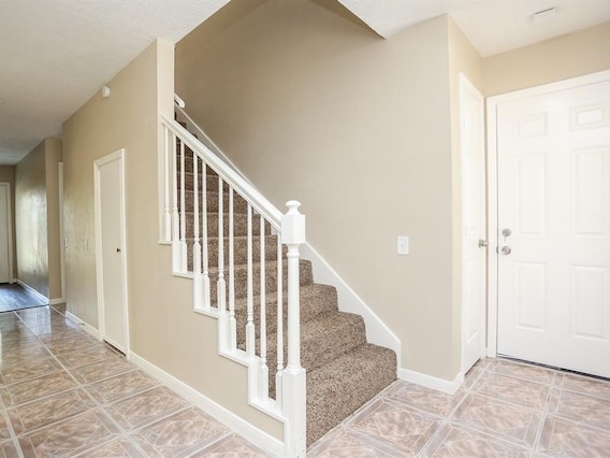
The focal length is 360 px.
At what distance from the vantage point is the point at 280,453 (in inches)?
67.7

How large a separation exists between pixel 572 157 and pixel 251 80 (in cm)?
284

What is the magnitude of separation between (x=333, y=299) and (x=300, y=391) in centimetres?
116

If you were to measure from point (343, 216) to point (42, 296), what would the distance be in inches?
214

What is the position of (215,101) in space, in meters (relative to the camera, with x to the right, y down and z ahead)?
(-1.02, -1.45, 4.06)

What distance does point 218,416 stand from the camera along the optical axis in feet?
6.81

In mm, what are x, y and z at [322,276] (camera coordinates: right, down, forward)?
(145, 393, 2931)

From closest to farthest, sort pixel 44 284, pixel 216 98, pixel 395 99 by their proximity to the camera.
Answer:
pixel 395 99 < pixel 216 98 < pixel 44 284

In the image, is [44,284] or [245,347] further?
[44,284]

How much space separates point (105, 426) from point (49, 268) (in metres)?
4.24

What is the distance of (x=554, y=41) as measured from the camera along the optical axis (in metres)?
2.59

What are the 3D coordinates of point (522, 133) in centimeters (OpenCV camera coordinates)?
(168, -73, 276)

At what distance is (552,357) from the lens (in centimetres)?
268

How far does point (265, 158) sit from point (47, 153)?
389cm

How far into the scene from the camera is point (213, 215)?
9.69ft

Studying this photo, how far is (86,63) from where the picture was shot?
2.94 meters

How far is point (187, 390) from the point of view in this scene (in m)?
2.32

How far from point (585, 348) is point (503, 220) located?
1052 millimetres

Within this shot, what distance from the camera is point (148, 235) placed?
2.71m

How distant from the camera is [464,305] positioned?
8.05ft

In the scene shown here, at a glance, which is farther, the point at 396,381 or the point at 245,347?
the point at 396,381

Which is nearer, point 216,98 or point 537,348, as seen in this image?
point 537,348

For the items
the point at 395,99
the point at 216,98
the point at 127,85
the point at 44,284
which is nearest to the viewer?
the point at 395,99
